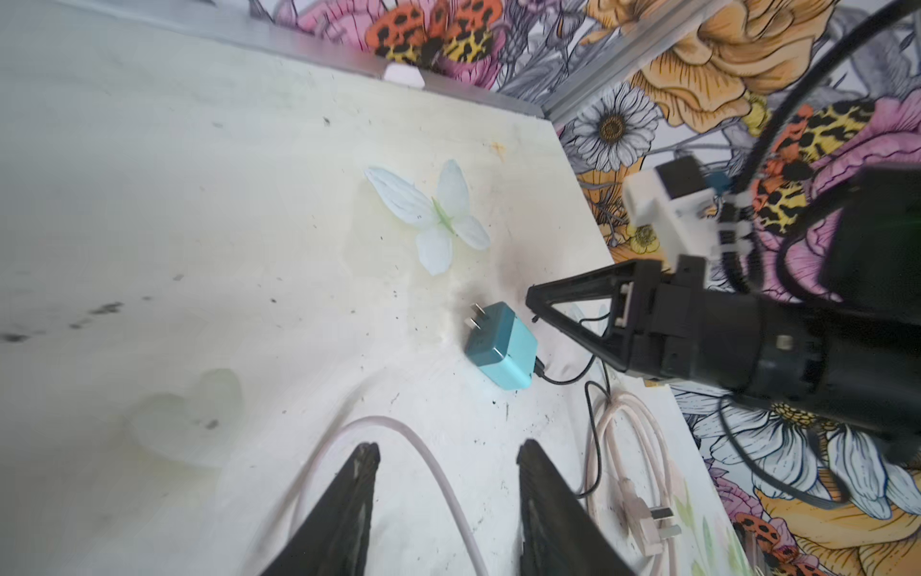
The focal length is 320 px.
[request] will need to grip the teal plug at x=500, y=349, how wide is it
Roughly is fine. Tell me briefly.
[reply] For the teal plug at x=500, y=349, the width is 2 in.
[request] What's the z-distance of the teal plug at x=500, y=349 from the camera? Roughly is fine. Tell me briefly.
[reply] The camera sees the teal plug at x=500, y=349 at a depth of 8 in.
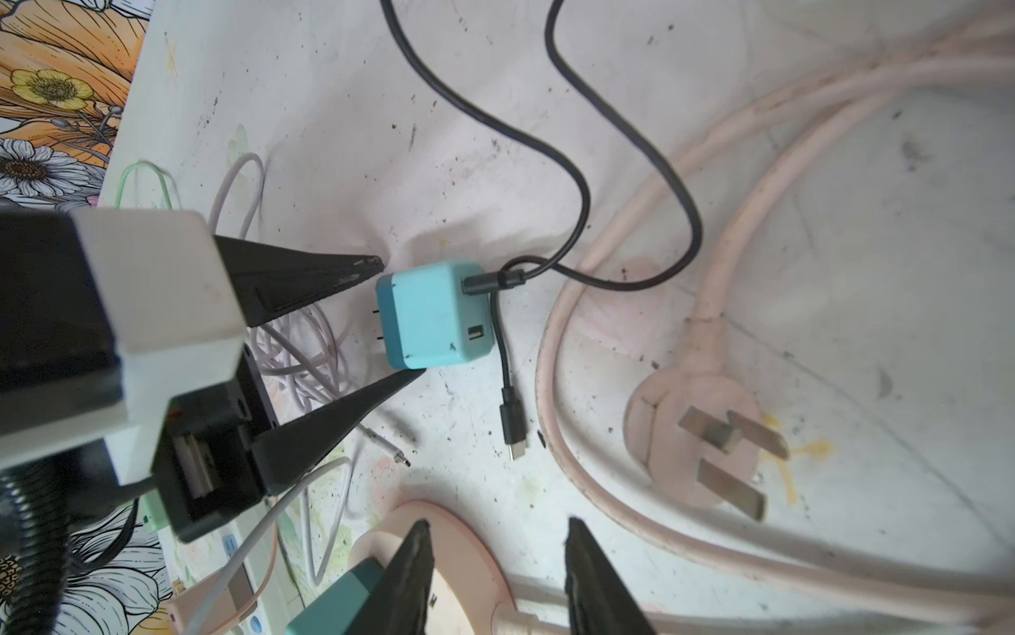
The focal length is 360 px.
[request] will need to grip the teal charger at x=435, y=323, how wide is it
Roughly is fine. Tell me briefly.
[reply] For the teal charger at x=435, y=323, the width is 2 in.
[request] What's the z-distance of the plug at x=695, y=435 from the camera? Roughly is fine. Tell me briefly.
[reply] The camera sees the plug at x=695, y=435 at a depth of 4 in.
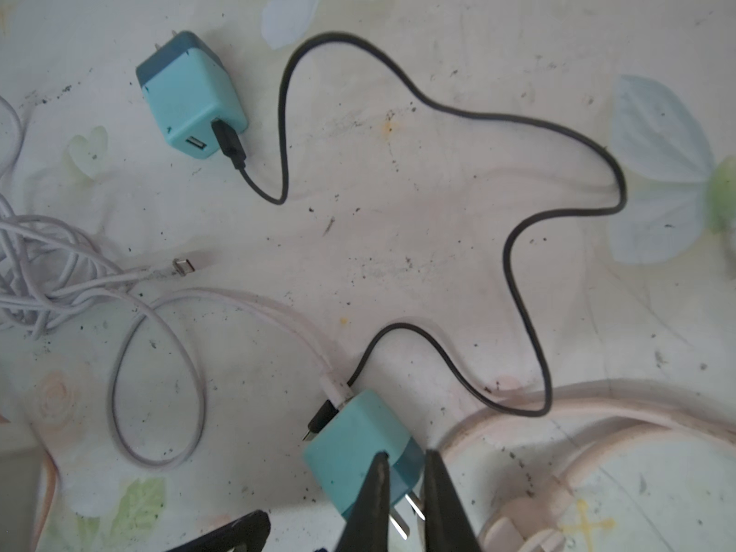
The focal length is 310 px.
[request] will need to grip the teal USB charger plug at x=182, y=77, how wide is it
Roughly is fine. Tell me briefly.
[reply] For the teal USB charger plug at x=182, y=77, the width is 2 in.
[request] What's the z-distance of the teal USB charger plug at x=182, y=77 from the camera? Roughly is fine. Tell me briefly.
[reply] The camera sees the teal USB charger plug at x=182, y=77 at a depth of 6 in.
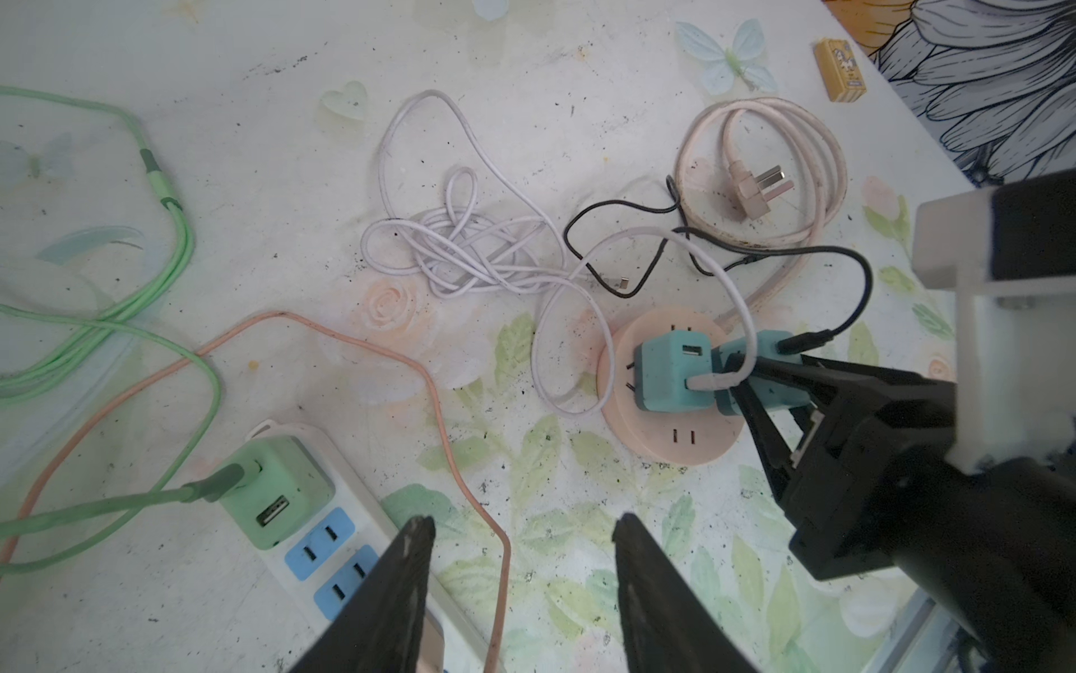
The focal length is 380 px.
[request] What's the z-distance of the power strip at x=327, y=557 from the camera? Roughly is fine. Tell me briefly.
[reply] The camera sees the power strip at x=327, y=557 at a depth of 8 in.
